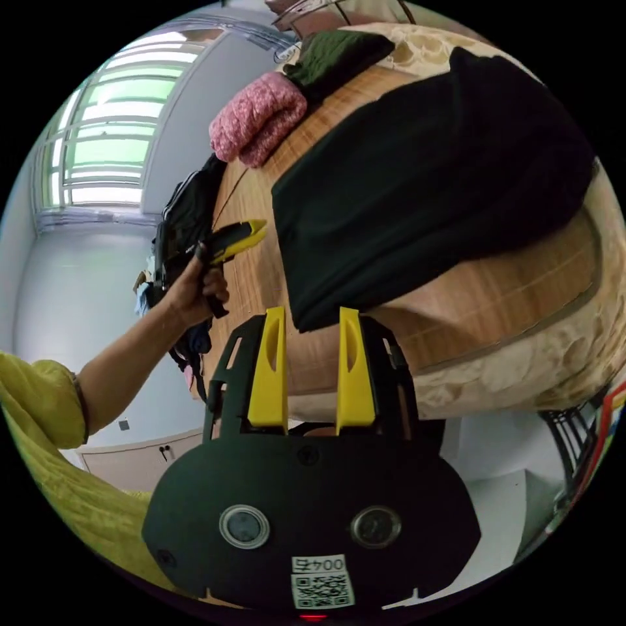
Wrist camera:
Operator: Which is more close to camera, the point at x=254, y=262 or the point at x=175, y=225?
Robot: point at x=254, y=262
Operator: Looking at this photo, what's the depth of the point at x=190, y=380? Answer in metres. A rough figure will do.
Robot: 1.21
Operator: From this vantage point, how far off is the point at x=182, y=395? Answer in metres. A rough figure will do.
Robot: 1.68
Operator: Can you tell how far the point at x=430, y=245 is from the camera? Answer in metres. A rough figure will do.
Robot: 0.15
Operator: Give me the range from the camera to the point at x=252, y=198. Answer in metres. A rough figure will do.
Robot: 0.46
